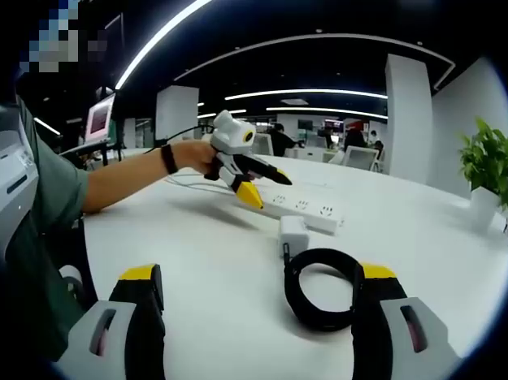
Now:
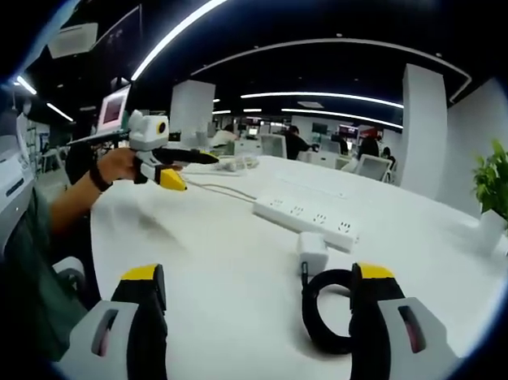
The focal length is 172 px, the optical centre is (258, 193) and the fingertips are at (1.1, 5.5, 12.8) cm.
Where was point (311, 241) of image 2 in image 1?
[291, 224]
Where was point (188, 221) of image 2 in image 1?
[175, 218]
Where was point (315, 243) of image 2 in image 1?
[295, 225]
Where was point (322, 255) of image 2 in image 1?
[302, 235]
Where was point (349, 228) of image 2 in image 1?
[332, 212]
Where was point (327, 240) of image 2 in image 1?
[310, 224]
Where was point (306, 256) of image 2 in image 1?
[287, 237]
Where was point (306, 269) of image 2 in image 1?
[287, 250]
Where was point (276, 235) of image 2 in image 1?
[258, 223]
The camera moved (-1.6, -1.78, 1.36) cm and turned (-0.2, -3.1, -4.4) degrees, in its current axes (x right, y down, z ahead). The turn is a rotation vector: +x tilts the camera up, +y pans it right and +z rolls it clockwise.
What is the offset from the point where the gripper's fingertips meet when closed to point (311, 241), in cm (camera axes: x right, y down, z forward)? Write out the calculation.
In image 1: (291, 224)
Lens distortion: too large to triangulate
Depth ~ 19.2 cm
Right of the camera ~ 6.4 cm
Down from the camera ~ 5.7 cm
From the fingertips = (right, down, depth) - fingertips = (6.4, 5.7, 19.2) - (1.1, 5.5, 12.8) = (5.3, 0.2, 6.4) cm
If I closed now, would that point be between the fingertips? no
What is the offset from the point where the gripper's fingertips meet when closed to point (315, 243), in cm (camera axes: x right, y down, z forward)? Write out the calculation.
In image 1: (295, 225)
Lens distortion: too large to triangulate
Depth ~ 18.9 cm
Right of the camera ~ 6.8 cm
Down from the camera ~ 5.9 cm
From the fingertips = (right, down, depth) - fingertips = (6.8, 5.9, 18.9) - (1.1, 5.5, 12.8) = (5.7, 0.4, 6.1) cm
If I closed now, would that point be between the fingertips? no
